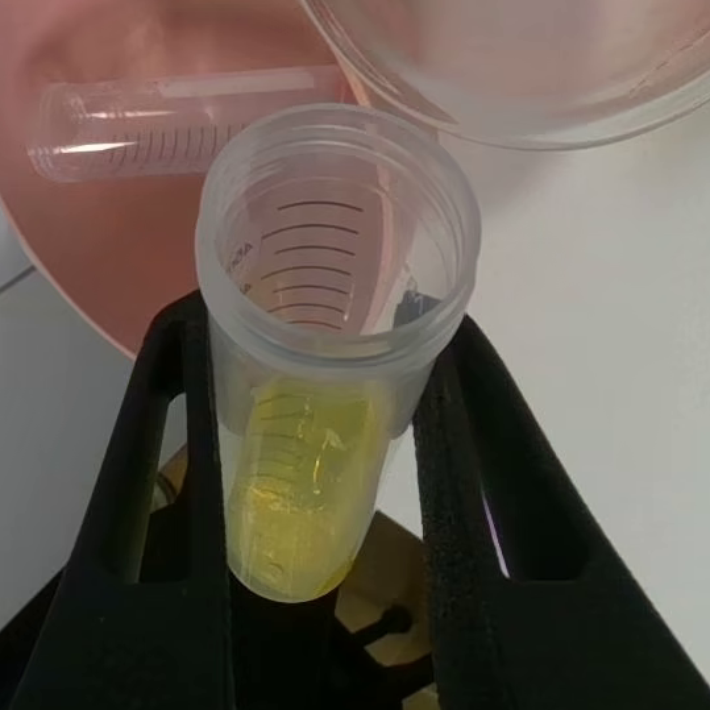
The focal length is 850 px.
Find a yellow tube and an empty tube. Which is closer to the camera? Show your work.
Yellow tube: pixel (316, 407), depth ≈ 10.6 cm
Empty tube: pixel (158, 125), depth ≈ 26.9 cm
Comparison: 10.6 < 26.9
Closer: yellow tube
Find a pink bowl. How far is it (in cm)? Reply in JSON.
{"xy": [104, 239], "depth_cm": 29.5}
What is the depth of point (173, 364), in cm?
11.5
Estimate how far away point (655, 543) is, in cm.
30.0
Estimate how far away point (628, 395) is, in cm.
27.3
